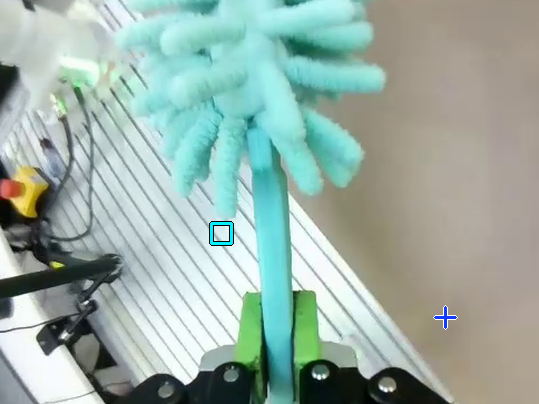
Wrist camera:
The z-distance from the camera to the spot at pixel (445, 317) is thirty-eight centimetres.
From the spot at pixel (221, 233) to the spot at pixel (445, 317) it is thirty-six centimetres.
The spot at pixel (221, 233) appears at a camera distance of sixty-two centimetres.
